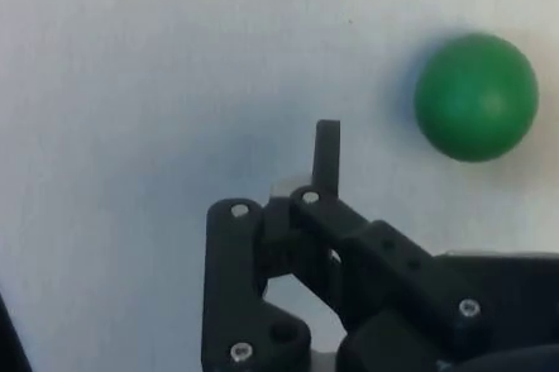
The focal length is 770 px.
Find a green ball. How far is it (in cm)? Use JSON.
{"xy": [477, 95], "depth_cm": 25.5}
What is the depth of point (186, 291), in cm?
36.3
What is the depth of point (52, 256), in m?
0.352
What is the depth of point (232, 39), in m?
0.286
